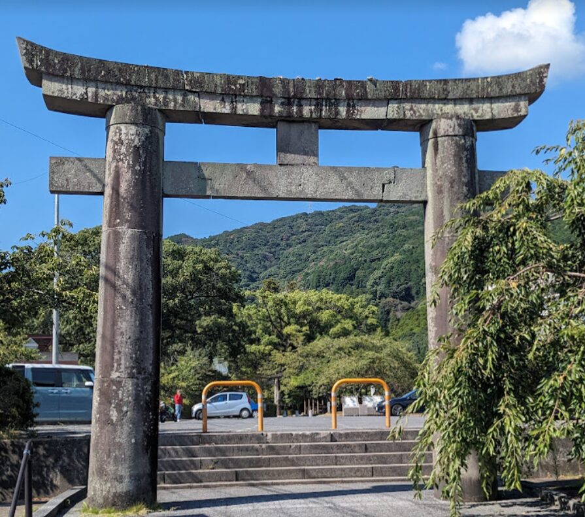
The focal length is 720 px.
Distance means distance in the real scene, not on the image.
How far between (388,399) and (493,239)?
8.05 meters

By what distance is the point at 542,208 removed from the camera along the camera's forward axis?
791 centimetres

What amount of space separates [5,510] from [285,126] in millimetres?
6644

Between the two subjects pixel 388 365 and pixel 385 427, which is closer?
pixel 385 427

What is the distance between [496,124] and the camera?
426 inches

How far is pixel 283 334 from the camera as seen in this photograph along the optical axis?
50188 millimetres

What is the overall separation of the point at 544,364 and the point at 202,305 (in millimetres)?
34179

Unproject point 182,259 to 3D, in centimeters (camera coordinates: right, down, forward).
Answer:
(-642, 4, 4234)

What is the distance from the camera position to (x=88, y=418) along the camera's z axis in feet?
70.0

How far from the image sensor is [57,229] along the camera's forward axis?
13.6 m

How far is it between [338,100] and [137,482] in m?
5.89

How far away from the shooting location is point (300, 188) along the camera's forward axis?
10.3 metres

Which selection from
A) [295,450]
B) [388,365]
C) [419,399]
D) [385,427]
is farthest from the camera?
[388,365]

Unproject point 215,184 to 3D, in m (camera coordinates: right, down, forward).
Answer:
(-1.09, -1.04, 10.20)

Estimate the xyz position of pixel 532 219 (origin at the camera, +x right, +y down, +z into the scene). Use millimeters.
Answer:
(2578, -421, 7785)

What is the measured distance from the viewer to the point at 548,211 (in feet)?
26.5

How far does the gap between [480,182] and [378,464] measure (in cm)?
521

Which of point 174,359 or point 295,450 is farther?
point 174,359

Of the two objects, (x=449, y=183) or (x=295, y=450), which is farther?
(x=295, y=450)

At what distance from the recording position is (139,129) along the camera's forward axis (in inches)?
388

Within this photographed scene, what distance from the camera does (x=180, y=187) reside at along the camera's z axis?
10.2 metres

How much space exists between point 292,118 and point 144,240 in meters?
2.74

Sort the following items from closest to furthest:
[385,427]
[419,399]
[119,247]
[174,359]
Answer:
[419,399], [119,247], [385,427], [174,359]
